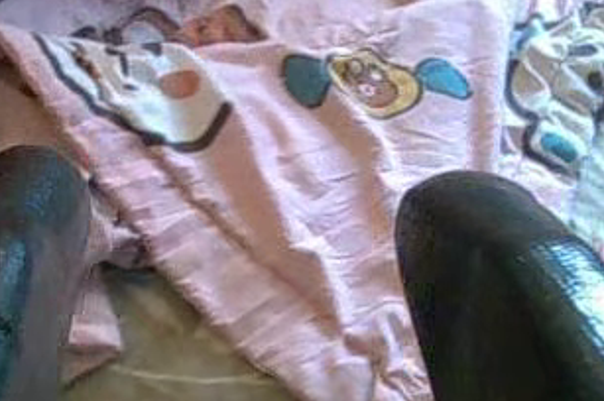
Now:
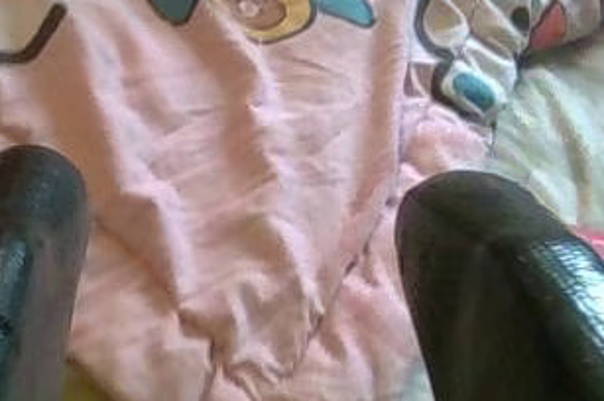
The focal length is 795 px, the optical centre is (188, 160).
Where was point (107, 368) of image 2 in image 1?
[295, 379]
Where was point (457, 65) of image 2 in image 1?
[543, 125]
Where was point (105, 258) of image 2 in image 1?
[283, 298]
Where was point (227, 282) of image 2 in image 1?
[376, 312]
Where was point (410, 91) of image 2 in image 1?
[505, 150]
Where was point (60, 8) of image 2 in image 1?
[227, 106]
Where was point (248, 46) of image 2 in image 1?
[371, 122]
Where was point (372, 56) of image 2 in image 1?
[472, 123]
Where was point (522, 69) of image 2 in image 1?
[599, 123]
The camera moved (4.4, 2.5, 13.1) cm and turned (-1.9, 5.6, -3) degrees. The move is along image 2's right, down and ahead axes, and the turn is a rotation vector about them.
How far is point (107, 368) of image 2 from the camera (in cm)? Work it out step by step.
Same point in image 1: (295, 379)
Lens distortion: small
With the camera's turn undone = (295, 379) rotated by (1.9, -5.6, 3) degrees = (205, 353)
Shift in x = 205 - 107 = 98 px
Pixels from centre = 205 - 188 = 17 px
Depth = (focal length * move right - pixels from centre * move ahead) / shift = (795 * 4.4 - 17 * 13.1) / 98 = (3498 - 222.7) / 98 = 3275.3 / 98 = 33.4 cm
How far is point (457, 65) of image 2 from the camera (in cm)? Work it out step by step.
Same point in image 1: (543, 125)
Lens distortion: small
With the camera's turn undone = (543, 125) rotated by (1.9, -5.6, 3) degrees = (456, 116)
Shift in y = 116 - 65 = 51 px
Pixels from centre = 116 - 160 = -44 px
Depth = (focal length * move down - pixels from centre * move ahead) / shift = (795 * 2.5 - (-44) * 13.1) / 51 = (1987.5 - (-576.4)) / 51 = 2563.9 / 51 = 50.3 cm
